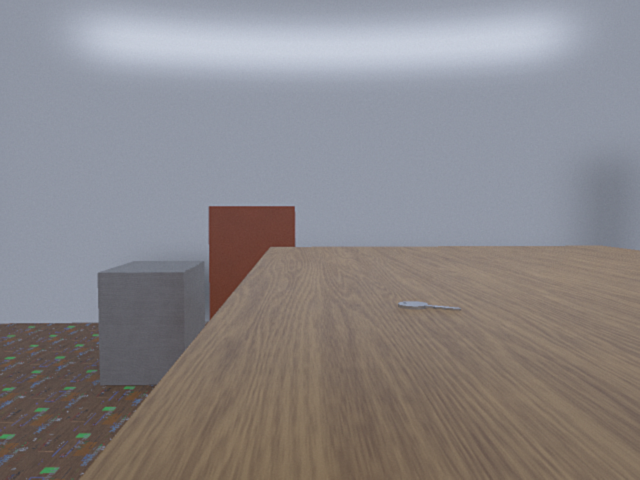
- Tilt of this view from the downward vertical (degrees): 87 degrees
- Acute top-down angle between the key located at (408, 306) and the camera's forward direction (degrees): 76 degrees
